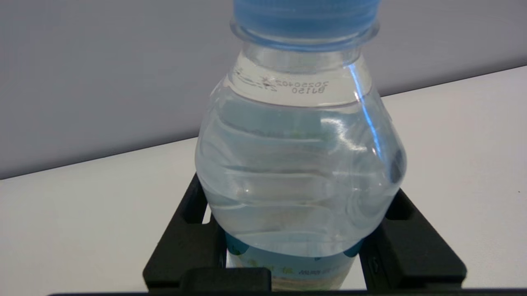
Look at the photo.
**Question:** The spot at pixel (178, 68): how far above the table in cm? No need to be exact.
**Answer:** The spot at pixel (178, 68) is 9 centimetres above the table.

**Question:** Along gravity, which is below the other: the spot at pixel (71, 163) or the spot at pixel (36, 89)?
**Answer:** The one that's lower is the spot at pixel (71, 163).

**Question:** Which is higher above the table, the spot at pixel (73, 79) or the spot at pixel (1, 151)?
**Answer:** The one that's higher is the spot at pixel (73, 79).

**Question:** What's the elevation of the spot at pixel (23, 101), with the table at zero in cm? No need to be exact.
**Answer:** Measured up from the table, the spot at pixel (23, 101) is at 8 centimetres.

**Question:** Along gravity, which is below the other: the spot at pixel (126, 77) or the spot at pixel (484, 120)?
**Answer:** The one that's lower is the spot at pixel (484, 120).

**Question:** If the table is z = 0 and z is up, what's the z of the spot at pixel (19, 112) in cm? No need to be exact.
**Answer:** The spot at pixel (19, 112) is 8 centimetres above the table.

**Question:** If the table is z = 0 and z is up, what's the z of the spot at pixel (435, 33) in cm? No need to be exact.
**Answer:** The spot at pixel (435, 33) is 7 centimetres above the table.

